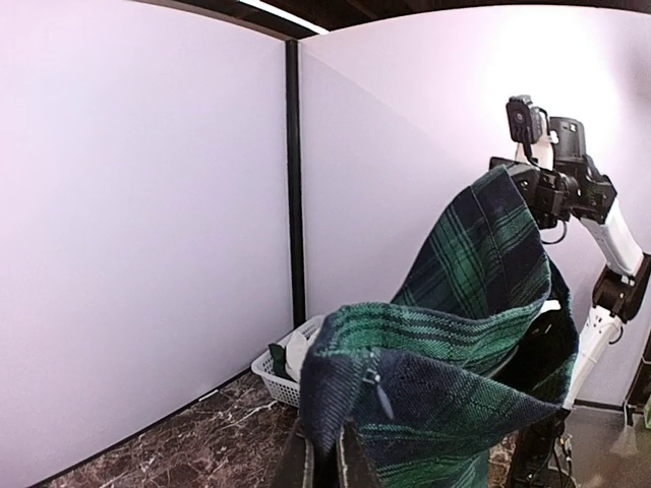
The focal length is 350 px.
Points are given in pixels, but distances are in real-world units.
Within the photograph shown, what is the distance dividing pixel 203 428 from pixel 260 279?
44.5 centimetres

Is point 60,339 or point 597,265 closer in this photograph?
point 60,339

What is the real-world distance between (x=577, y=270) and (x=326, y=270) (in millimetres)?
702

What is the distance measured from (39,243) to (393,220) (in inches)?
31.66

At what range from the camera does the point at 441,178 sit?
0.790m

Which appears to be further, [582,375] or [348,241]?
[348,241]

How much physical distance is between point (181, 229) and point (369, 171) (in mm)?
497

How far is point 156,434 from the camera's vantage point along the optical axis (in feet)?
2.117

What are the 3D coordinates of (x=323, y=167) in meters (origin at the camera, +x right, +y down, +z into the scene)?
(0.021, -0.224, 0.986)

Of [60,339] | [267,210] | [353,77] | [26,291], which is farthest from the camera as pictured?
[267,210]

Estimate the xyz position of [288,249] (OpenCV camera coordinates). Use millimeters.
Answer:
(-86, 13, 1064)

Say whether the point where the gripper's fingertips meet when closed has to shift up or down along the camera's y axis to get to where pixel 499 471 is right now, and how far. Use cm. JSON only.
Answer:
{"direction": "down", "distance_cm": 38.5}

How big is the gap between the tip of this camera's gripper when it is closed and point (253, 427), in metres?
0.716

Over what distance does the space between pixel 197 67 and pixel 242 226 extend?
1.378 ft

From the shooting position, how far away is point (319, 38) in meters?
0.894

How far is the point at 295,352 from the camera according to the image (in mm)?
860

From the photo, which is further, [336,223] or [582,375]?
[336,223]

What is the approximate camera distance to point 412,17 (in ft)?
2.393

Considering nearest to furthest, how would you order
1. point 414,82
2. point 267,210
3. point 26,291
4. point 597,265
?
1. point 26,291
2. point 597,265
3. point 414,82
4. point 267,210

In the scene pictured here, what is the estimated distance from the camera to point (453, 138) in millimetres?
752

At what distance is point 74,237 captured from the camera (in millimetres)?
542

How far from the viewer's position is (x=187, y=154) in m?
0.732

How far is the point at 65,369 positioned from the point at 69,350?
4.2cm

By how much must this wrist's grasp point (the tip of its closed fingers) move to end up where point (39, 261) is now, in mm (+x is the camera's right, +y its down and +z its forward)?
(-498, -25, 394)

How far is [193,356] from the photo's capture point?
0.801 meters

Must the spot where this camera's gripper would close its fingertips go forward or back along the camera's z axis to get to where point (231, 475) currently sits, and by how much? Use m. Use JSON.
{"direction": "forward", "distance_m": 0.465}

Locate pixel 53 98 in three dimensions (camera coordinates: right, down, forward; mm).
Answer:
(-470, -263, 460)
